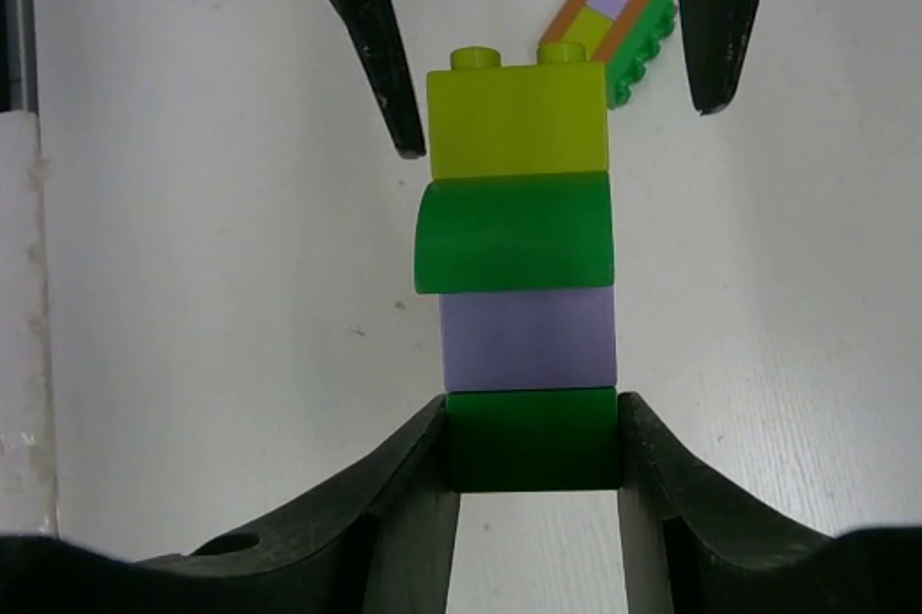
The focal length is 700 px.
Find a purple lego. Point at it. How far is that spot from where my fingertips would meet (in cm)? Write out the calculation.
Where the fingertips would meet: pixel (540, 410), depth ≈ 14.9 cm
Purple lego: pixel (508, 340), depth ≈ 12.6 cm
Forward = object depth − fingertip depth = 12.6 − 14.9 = -2.3 cm
Right of the fingertips ≈ -0.5 cm
Down from the fingertips ≈ -1.6 cm
Distance = √(forward² + right² + down²) = √((-2.3)² + (-0.5)² + (-1.6)²) = 2.8 cm
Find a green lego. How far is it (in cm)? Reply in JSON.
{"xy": [515, 439], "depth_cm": 12.9}
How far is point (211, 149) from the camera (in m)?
0.410
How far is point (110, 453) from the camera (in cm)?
39.0
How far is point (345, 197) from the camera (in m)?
0.401
